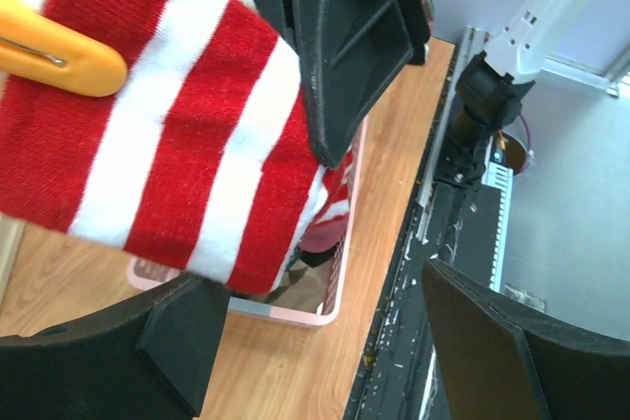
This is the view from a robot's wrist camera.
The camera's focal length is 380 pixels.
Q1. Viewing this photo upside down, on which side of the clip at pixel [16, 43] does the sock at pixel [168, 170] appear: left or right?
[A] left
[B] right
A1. A

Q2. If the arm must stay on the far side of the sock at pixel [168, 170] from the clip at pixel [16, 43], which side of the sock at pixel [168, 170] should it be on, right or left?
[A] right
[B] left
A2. A

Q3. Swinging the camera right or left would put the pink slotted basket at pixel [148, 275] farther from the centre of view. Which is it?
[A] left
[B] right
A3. B

